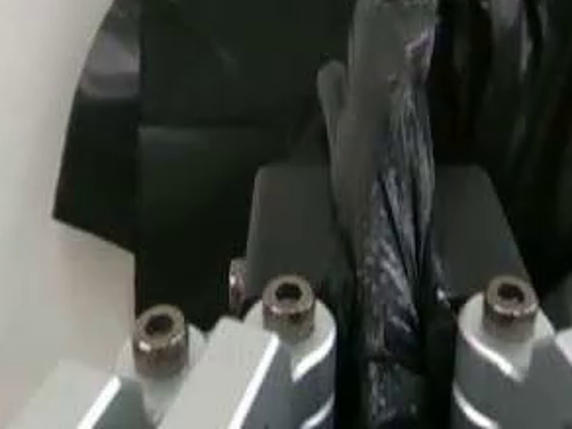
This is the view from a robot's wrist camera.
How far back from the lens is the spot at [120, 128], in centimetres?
Somewhere near 37.5 centimetres.
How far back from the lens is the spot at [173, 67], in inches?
14.1 inches from the camera.
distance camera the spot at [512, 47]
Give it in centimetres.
About 13.8 centimetres from the camera.
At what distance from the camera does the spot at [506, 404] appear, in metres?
I'd say 0.090 metres.
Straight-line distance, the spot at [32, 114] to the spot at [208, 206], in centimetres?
roughly 11.1 centimetres
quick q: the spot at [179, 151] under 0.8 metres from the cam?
yes
